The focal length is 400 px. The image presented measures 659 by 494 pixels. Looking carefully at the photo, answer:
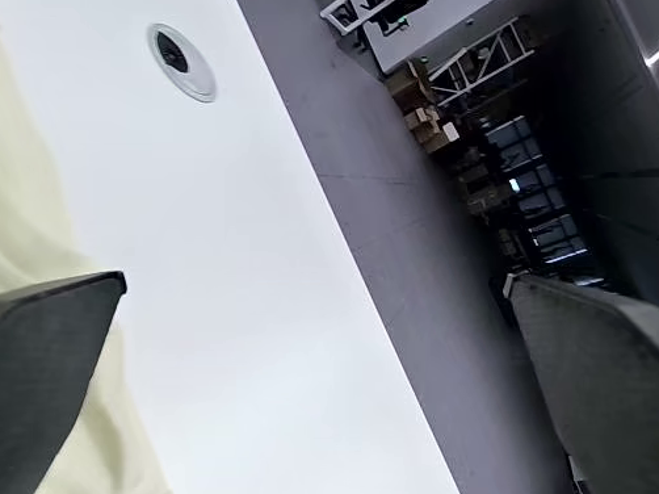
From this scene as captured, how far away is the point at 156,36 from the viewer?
27.5cm

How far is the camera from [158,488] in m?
0.155

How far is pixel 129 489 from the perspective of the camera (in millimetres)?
144

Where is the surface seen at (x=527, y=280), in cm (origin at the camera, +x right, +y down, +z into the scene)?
(4.4, 0.8, 9.1)

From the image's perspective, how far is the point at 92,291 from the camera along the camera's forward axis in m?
0.083

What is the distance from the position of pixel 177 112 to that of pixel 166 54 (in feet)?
0.156

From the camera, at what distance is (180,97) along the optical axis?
27.1cm

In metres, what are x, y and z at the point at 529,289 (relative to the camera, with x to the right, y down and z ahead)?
(0.045, 0.010, 0.090)

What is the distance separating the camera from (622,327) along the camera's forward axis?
0.061m

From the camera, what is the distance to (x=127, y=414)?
15.7 cm

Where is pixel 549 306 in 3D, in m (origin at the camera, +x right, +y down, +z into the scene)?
(0.044, 0.012, 0.082)

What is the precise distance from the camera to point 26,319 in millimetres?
64

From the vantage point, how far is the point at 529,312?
91mm
